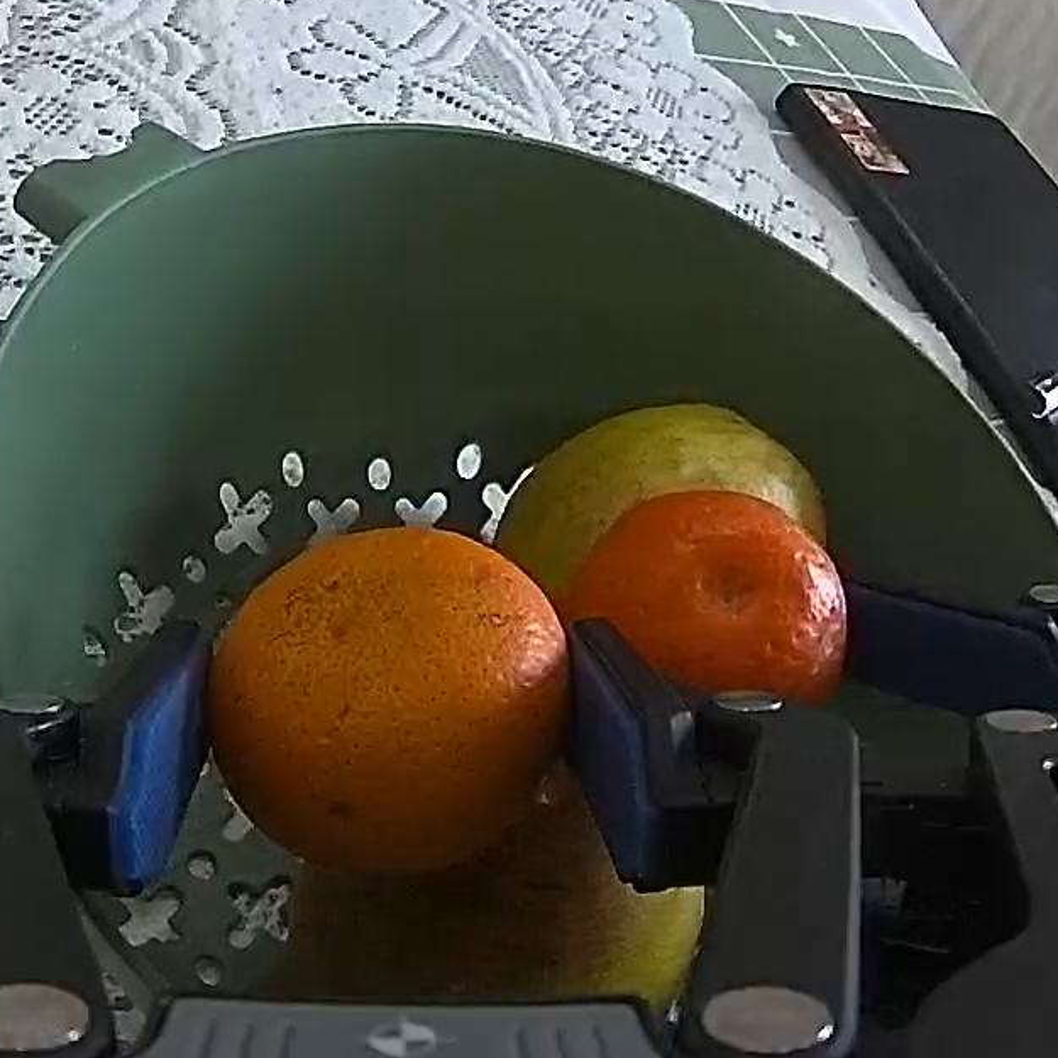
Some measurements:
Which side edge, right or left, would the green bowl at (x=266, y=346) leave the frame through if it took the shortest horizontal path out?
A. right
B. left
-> B
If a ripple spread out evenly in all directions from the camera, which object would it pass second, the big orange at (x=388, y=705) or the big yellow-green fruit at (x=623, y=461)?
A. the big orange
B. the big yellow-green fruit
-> B
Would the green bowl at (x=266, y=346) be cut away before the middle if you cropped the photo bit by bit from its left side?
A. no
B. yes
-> B
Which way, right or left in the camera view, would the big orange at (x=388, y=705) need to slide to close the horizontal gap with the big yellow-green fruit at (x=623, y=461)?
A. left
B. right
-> B
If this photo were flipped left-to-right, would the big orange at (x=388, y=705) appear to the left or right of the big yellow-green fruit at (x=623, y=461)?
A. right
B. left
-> A
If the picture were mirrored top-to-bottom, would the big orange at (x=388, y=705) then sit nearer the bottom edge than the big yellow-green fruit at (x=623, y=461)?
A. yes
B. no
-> B
